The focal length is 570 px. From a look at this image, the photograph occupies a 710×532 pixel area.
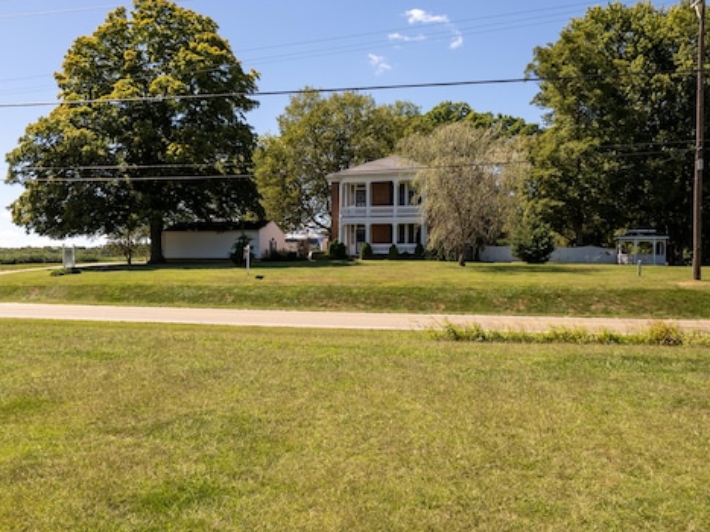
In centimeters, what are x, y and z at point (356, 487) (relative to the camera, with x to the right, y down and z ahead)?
(1, 175, 447)

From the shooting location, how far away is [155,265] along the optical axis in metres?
39.6

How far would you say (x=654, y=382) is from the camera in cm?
816

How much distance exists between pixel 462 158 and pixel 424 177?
7.24 ft

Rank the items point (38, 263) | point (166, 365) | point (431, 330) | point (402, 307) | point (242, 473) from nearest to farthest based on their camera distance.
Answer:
point (242, 473), point (166, 365), point (431, 330), point (402, 307), point (38, 263)

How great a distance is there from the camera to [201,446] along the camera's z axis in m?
5.40

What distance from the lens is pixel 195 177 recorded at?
122 ft

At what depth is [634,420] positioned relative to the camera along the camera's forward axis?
20.6 ft

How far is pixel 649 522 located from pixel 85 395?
6278 millimetres

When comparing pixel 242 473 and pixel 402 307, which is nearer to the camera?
pixel 242 473

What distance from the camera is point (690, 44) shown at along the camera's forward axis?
3806 cm

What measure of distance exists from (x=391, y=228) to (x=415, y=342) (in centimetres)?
3360

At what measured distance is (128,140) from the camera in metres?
38.1

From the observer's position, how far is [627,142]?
3994 cm

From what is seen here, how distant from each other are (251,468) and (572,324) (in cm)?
1275

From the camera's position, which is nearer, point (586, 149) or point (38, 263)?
point (586, 149)

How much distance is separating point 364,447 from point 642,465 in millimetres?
2478

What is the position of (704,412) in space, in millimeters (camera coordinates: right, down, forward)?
(4117, 1728, 6654)

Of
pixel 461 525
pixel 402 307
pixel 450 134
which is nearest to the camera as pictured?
pixel 461 525

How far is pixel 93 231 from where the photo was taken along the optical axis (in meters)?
38.9

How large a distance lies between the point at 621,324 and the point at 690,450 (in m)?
11.4

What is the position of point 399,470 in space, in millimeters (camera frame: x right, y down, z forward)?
(378, 1751, 4843)

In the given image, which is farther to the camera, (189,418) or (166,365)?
(166,365)
